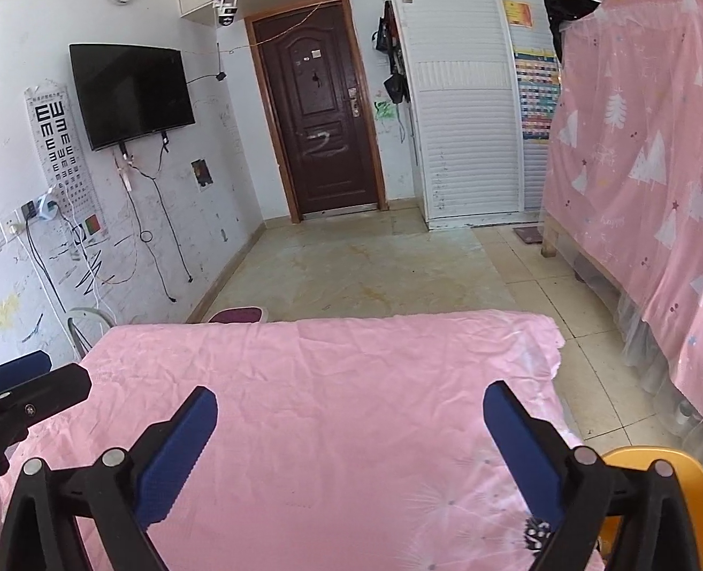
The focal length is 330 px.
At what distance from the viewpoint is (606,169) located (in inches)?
41.70

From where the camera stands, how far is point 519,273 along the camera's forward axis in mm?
1689

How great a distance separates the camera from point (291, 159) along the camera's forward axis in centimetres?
276.5

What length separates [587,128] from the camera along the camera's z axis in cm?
113.5

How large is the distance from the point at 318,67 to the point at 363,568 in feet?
9.82

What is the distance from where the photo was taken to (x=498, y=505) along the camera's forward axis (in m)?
0.15

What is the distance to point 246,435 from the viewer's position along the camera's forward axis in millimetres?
235

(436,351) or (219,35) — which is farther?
(219,35)

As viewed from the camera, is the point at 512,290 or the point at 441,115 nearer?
the point at 512,290

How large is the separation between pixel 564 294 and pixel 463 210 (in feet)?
3.50

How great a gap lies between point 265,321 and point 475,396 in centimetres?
139.0

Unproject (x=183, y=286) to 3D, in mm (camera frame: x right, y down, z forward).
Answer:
(-960, 0, 1702)

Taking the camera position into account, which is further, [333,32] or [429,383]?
[333,32]

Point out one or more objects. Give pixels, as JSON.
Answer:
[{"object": "yellow chair", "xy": [698, 504]}]

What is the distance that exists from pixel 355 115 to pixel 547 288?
205.2 cm

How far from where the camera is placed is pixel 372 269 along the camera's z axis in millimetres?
2011

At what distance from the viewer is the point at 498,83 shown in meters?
1.76

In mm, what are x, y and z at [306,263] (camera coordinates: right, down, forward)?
(-307, -155, 2249)
